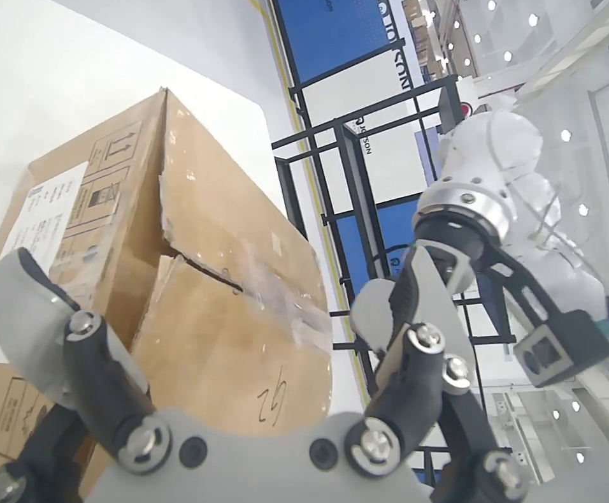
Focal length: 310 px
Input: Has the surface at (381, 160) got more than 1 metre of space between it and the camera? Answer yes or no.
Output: Yes
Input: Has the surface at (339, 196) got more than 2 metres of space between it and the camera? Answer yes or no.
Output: Yes
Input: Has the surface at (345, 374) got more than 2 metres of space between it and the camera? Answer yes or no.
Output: Yes
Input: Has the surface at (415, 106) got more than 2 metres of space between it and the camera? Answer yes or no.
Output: Yes
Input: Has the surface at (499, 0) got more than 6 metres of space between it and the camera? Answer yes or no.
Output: No
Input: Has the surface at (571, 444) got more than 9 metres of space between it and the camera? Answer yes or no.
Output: No
